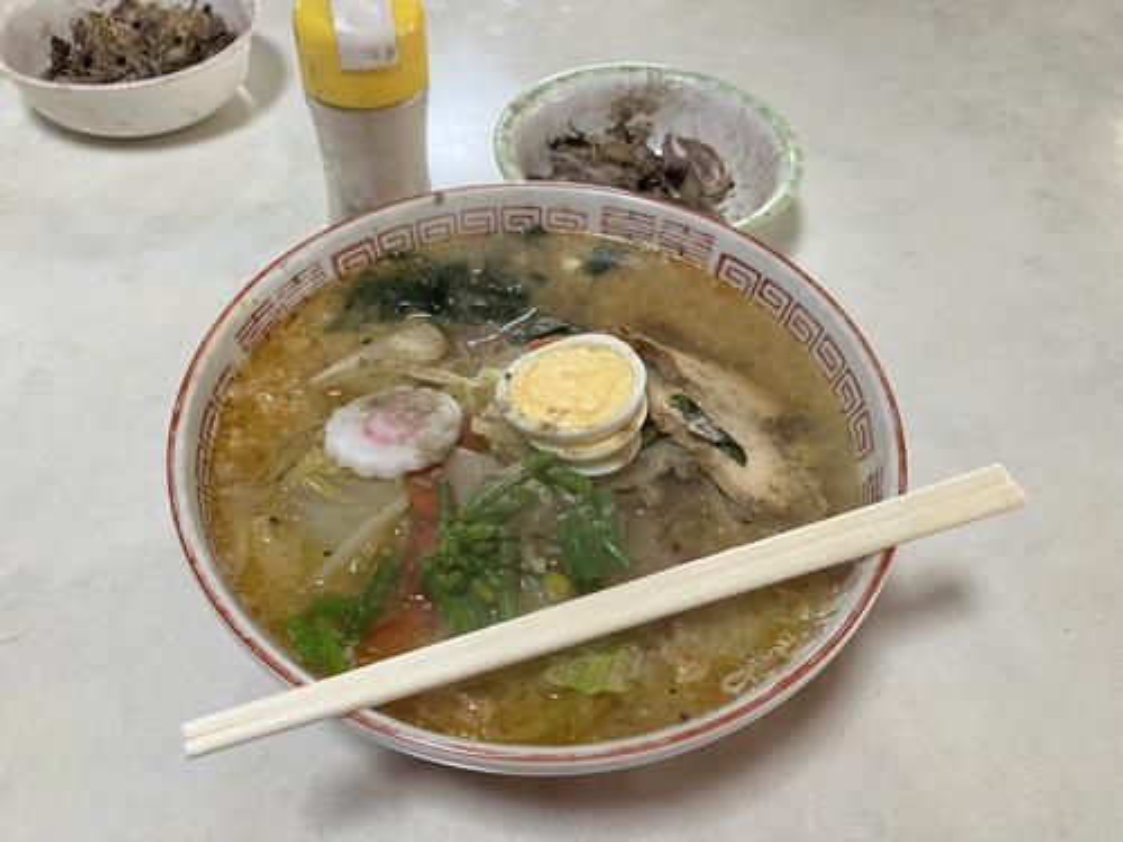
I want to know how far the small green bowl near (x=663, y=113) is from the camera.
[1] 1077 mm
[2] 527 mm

2

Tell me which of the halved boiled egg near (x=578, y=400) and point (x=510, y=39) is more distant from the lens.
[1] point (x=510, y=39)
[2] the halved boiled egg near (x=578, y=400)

1

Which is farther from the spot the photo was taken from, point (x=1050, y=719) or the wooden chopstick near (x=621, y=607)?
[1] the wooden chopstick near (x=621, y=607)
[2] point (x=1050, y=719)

2

